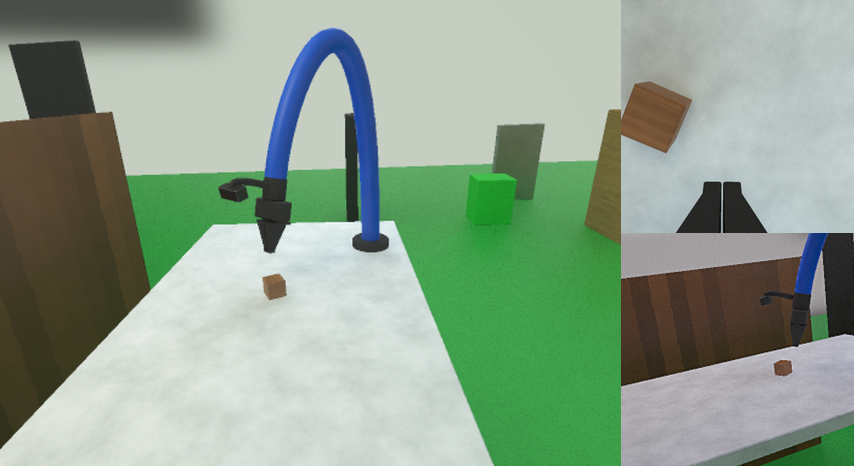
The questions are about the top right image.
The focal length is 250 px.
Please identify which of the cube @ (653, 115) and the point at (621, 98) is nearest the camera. The cube @ (653, 115)
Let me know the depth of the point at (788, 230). 21.7 centimetres
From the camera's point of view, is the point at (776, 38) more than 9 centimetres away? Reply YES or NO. YES
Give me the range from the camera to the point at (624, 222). 20.8 centimetres
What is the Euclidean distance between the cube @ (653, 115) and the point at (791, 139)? 10.8 centimetres
